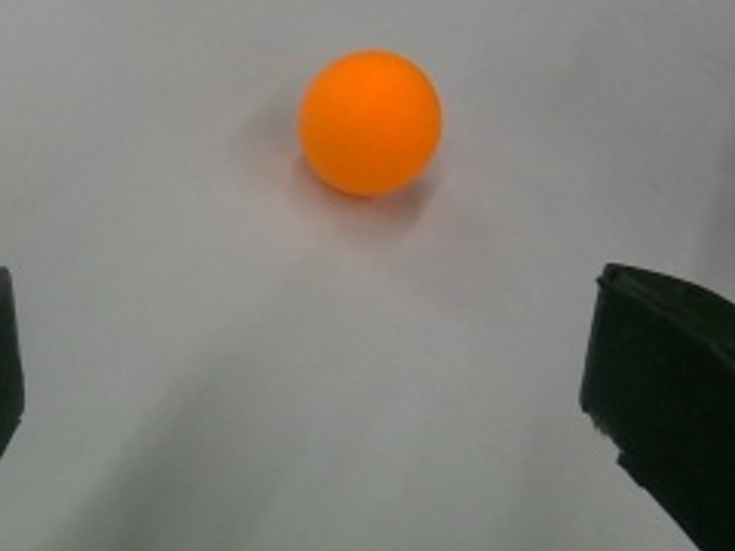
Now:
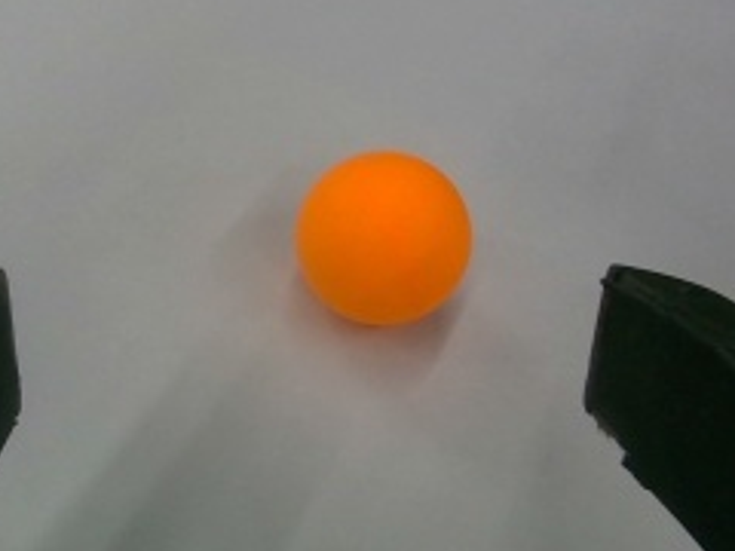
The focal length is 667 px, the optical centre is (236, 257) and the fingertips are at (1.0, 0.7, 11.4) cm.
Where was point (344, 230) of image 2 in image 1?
[339, 110]
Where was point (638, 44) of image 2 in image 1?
out of view
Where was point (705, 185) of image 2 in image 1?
[646, 107]
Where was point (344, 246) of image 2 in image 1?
[339, 123]
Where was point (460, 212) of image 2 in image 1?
[435, 103]
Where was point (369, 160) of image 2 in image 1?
[360, 58]
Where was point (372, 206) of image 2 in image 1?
[362, 90]
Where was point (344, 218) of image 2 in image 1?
[340, 101]
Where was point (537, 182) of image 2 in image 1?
[504, 98]
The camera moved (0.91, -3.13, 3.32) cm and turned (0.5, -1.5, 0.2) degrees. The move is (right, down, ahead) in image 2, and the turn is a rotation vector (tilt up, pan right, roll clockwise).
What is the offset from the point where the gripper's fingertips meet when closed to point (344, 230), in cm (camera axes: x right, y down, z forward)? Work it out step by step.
Match in image 1: (339, 110)
Lens distortion: small
With the camera's turn undone = (339, 110) rotated by (-0.5, 1.5, -0.2) degrees = (356, 115)
Shift in y = 115 - 230 = -115 px
Pixels from centre = 115 - 257 = -142 px
Depth = (focal length * move down - pixels from centre * move ahead) / shift = (667 * (-3.13) - (-142) * 3.32) / (-115) = (-2087.71 - (-471.44)) / (-115) = -1616.27 / (-115) = 14.1 cm
Right of the camera = (x - centre x) * depth / focal length = (344 - 236) * 14.1 / 667 = 2.3 cm
Down from the camera = (y - centre y) * depth / focal length = (230 - 257) * 14.1 / 667 = -0.6 cm
Offset = (right, down, depth) - fingertips = (2.3, -0.6, 14.1) - (1.0, 0.7, 11.4) = (1.3, -1.3, 2.7) cm
If I closed now, would that point be between the fingertips? no
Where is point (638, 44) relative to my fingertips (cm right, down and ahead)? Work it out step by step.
Match in image 1: out of view, so can't triangulate
Estimated depth ~ 25.5 cm
Right of the camera ~ 15.5 cm
Down from the camera ~ -8.3 cm
Offset = (right, down, depth) - fingertips = (15.5, -8.3, 25.5) - (1.0, 0.7, 11.4) = (14.5, -9.0, 14.1) cm
If I closed now, would that point be between the fingertips? no
